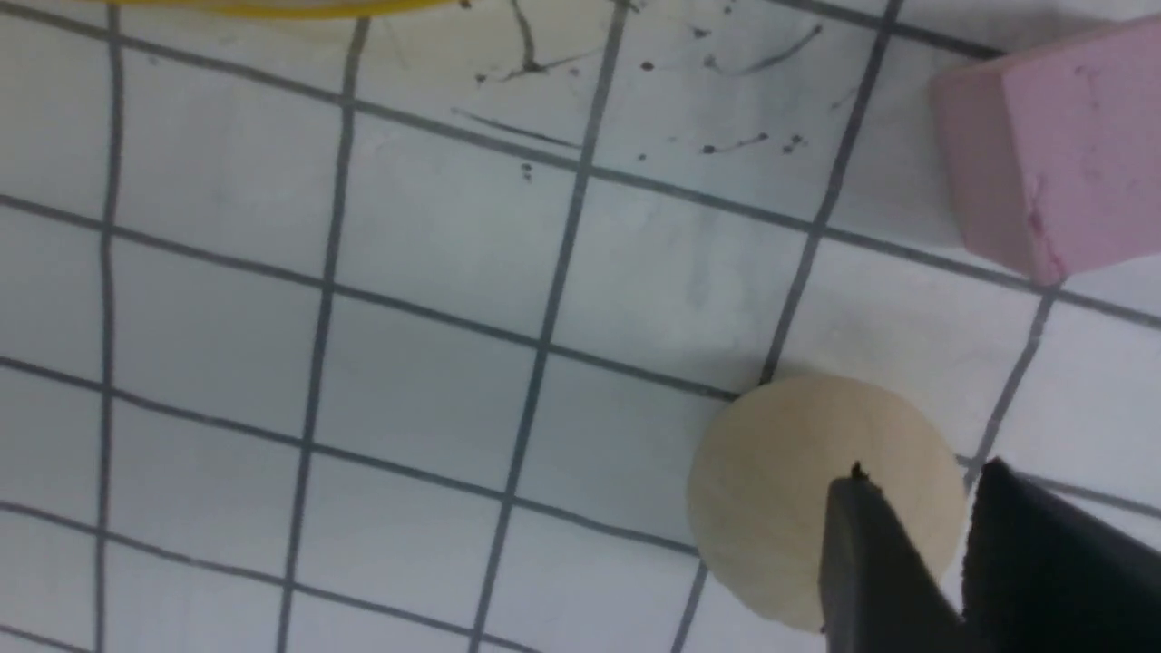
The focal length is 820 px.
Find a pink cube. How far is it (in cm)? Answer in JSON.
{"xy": [1046, 112], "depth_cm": 12.1}
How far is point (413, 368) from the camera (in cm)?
18.6
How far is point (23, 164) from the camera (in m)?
0.181
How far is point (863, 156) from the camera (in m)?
0.161
